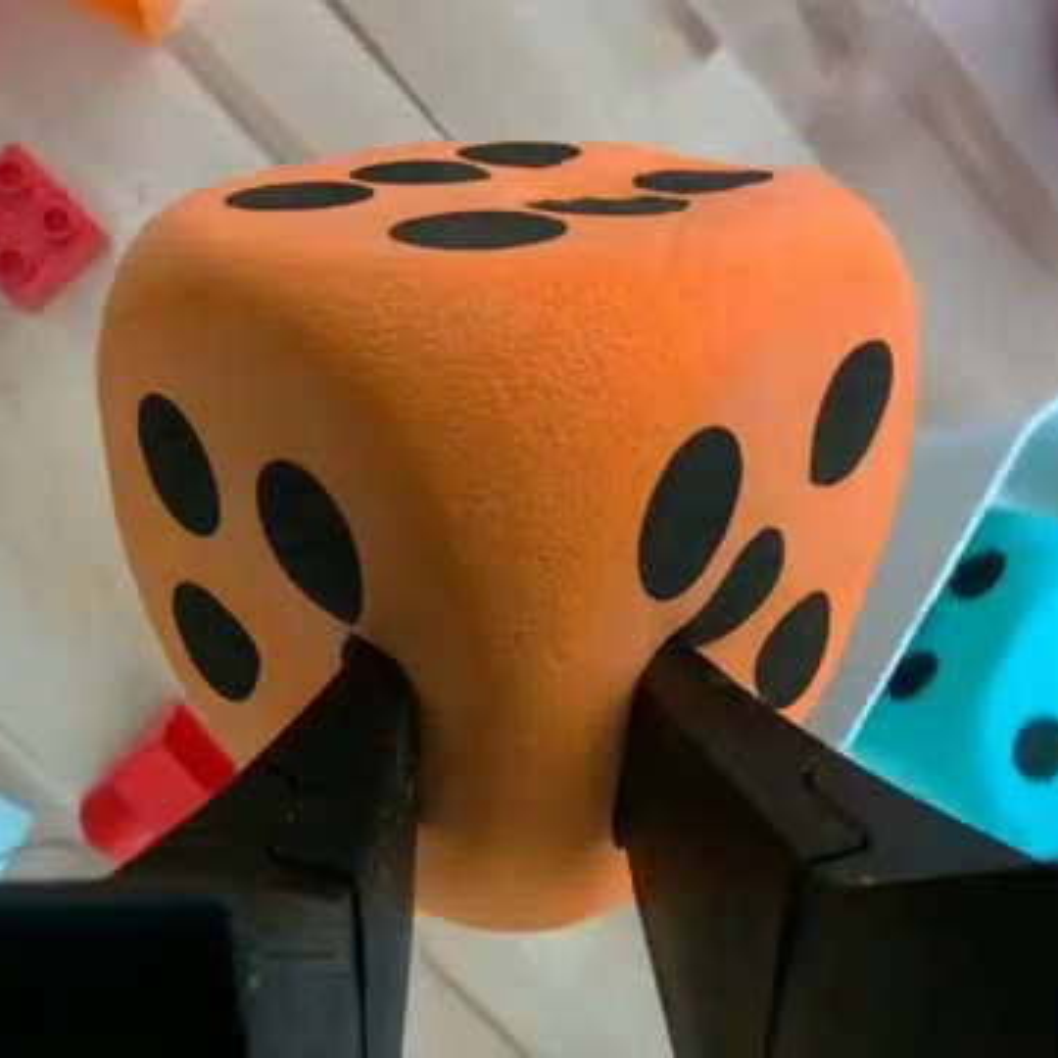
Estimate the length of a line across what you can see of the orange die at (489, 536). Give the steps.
Physical span ≈ 9.8 cm
Edge pixels: (121, 536), (886, 536)
Span in pixels = 886 − 121 = 765 px
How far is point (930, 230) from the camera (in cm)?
31.3
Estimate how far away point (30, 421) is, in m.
0.275
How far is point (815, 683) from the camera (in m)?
0.126
